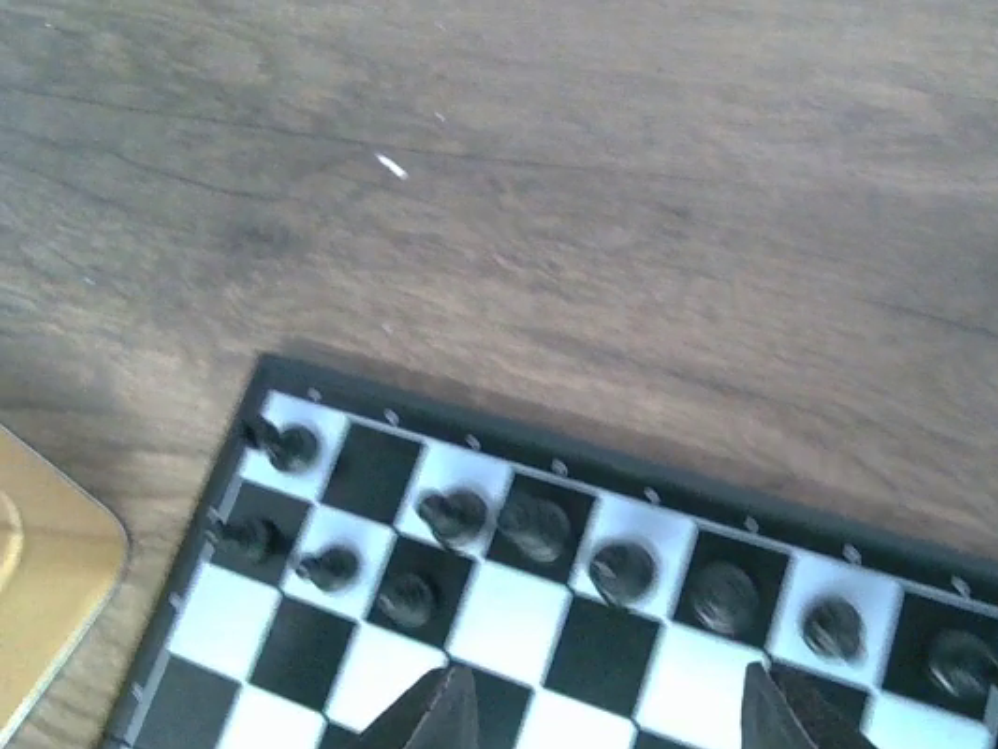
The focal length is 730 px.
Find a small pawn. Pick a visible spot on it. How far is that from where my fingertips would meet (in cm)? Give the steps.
Where the fingertips would meet: pixel (607, 713), depth ≈ 9.5 cm
Small pawn: pixel (293, 448), depth ≈ 24.8 cm
Ahead = object depth − fingertip depth = 24.8 − 9.5 = 15.3 cm
Right of the fingertips ≈ -10.5 cm
Down from the fingertips ≈ -3.5 cm
Straight-line distance = √(ahead² + right² + down²) = √(15.3² + (-10.5)² + (-3.5)²) = 18.9 cm
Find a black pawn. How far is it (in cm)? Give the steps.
Position in the image: (622, 570)
Opposite edges: (588, 572), (654, 572)
Apparent span = 654 − 588 = 66 px
Actual span ≈ 2.0 cm
Depth = focal length × actual span / apparent span = 730 × 2.0 / 66 = 22.1 cm
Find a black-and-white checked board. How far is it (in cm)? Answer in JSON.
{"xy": [609, 706], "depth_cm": 22.0}
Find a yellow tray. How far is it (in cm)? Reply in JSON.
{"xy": [64, 547], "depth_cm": 24.8}
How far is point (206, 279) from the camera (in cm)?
30.1
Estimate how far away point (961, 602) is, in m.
0.212
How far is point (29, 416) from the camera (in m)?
0.298
